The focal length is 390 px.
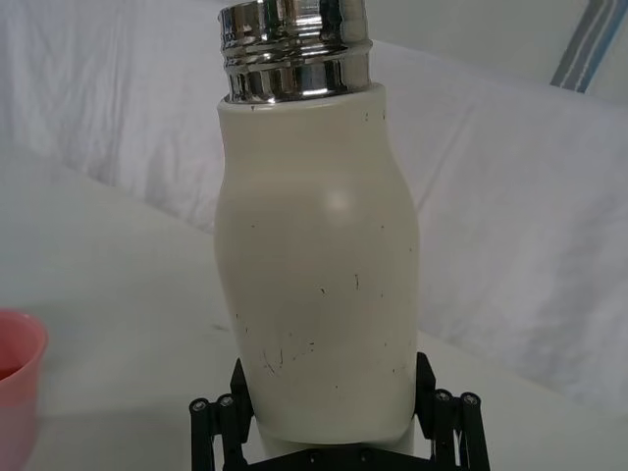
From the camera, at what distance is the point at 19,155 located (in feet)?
2.141

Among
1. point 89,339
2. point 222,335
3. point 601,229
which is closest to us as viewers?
point 89,339

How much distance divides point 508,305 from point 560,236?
0.347ft

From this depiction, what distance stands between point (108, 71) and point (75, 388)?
555 millimetres

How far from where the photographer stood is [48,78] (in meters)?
0.690

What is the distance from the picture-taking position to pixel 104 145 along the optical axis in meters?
0.685

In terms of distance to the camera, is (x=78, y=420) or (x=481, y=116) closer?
(x=78, y=420)

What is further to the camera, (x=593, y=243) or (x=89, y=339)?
(x=593, y=243)

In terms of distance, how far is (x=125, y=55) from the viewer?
24.32 inches

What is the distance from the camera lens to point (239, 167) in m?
0.110

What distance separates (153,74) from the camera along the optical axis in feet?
1.993

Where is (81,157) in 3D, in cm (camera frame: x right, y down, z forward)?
(-43.8, -15.7, 71.3)

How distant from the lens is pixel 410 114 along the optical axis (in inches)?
18.76

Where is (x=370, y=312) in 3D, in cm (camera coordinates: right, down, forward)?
(1.6, 2.2, 12.0)

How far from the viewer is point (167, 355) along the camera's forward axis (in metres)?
0.338

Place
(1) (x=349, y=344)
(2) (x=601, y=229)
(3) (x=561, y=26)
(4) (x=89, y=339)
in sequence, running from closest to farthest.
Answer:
(1) (x=349, y=344), (4) (x=89, y=339), (2) (x=601, y=229), (3) (x=561, y=26)

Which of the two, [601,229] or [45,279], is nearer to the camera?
[45,279]

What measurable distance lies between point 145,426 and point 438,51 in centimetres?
65.4

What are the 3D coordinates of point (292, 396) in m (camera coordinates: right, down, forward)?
(-0.009, 0.055, 0.136)

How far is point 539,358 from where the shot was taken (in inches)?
19.57

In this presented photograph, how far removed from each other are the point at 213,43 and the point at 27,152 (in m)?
0.396

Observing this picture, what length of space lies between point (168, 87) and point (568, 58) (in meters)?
0.614

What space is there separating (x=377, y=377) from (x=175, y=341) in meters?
0.274
